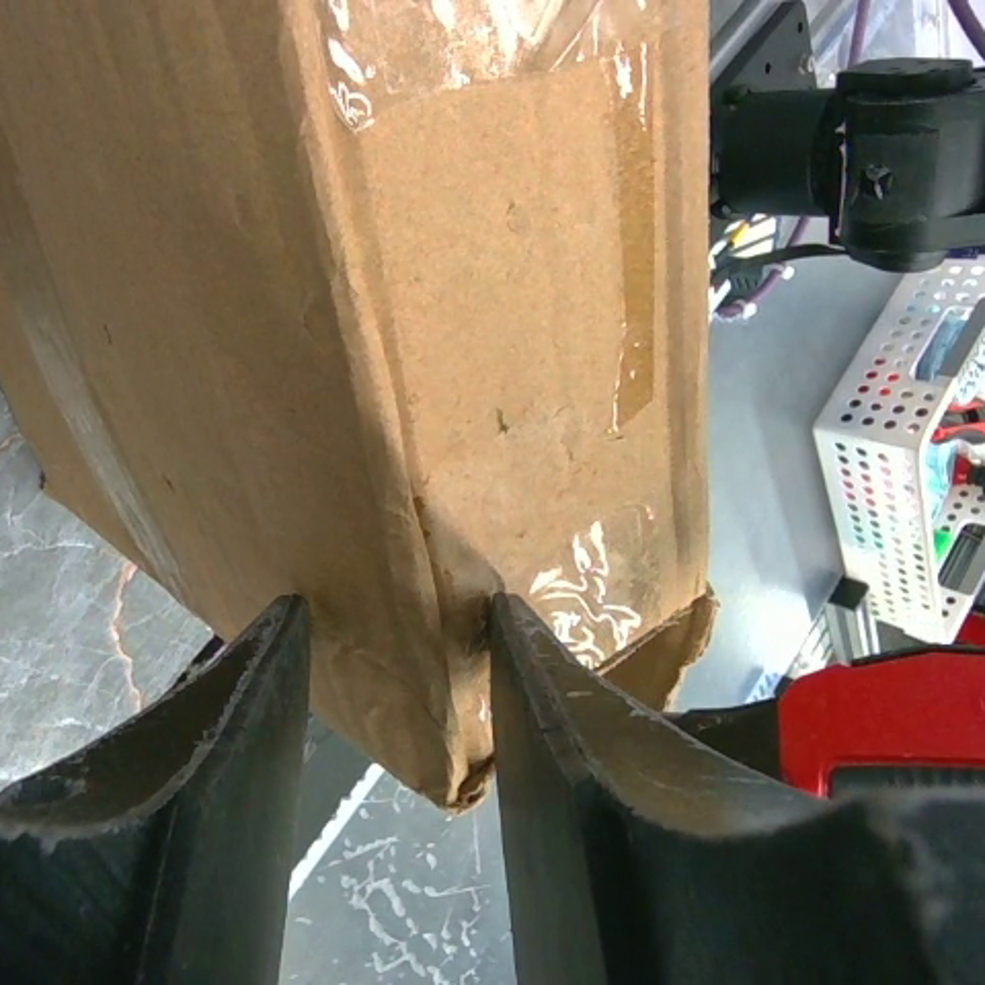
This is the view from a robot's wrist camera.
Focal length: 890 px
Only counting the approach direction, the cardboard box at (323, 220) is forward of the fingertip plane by 0.5 inches.
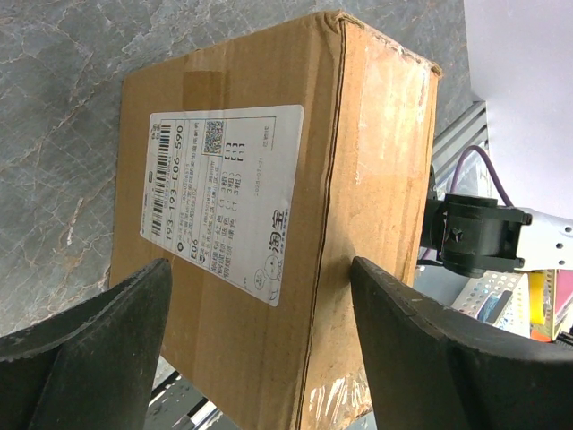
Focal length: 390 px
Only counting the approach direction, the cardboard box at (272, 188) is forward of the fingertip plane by 0.8 inches.
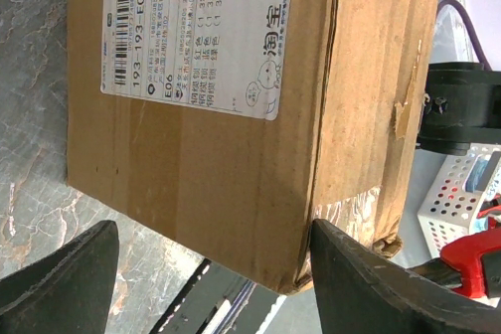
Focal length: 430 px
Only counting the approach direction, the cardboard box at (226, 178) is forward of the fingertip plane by 0.7 inches.
